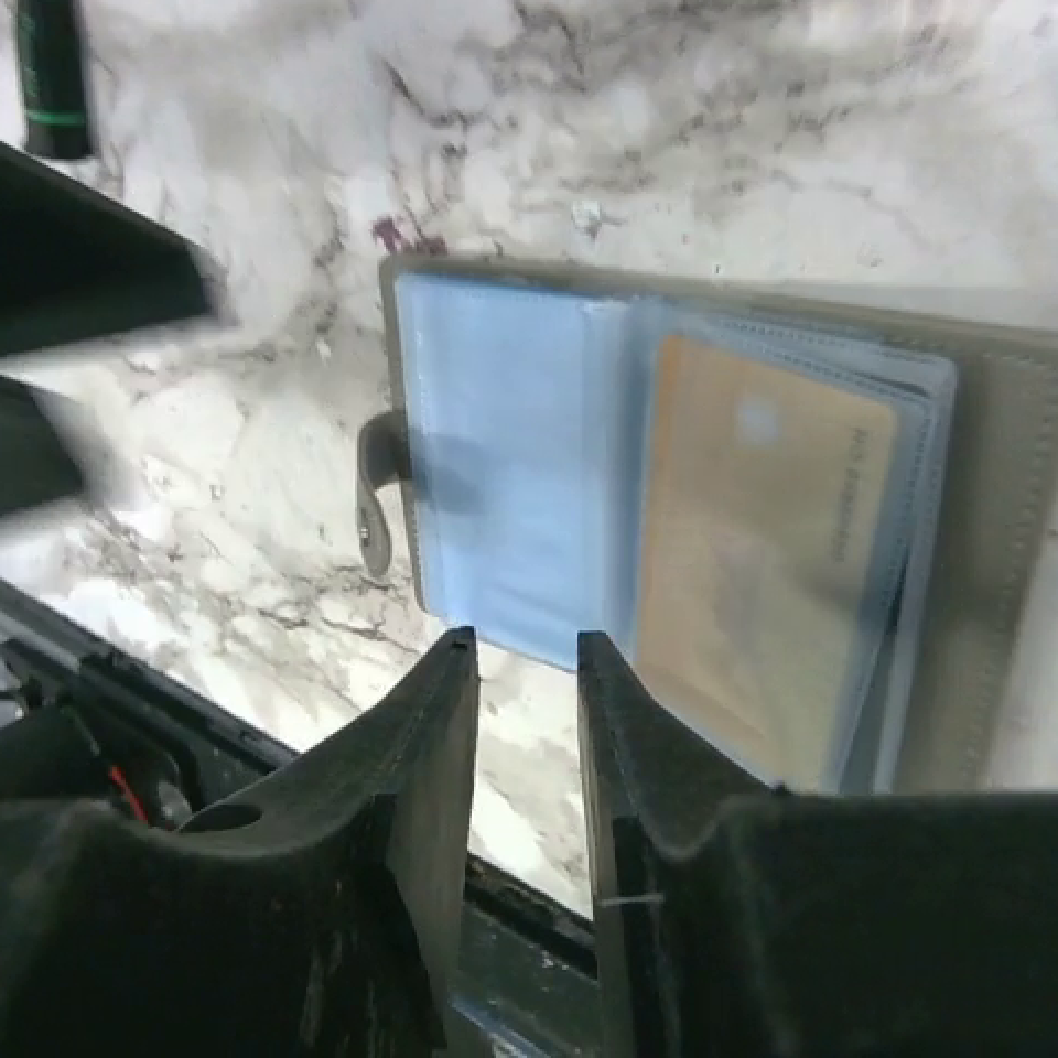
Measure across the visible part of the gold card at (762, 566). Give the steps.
Actual span ≈ 4.8 cm
Edges: (643, 543), (863, 586)
Apparent span = √((863 − 643)² + (586 − 543)²) = 224 px
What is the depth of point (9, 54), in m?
0.290
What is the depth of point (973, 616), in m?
0.165
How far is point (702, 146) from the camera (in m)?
0.162
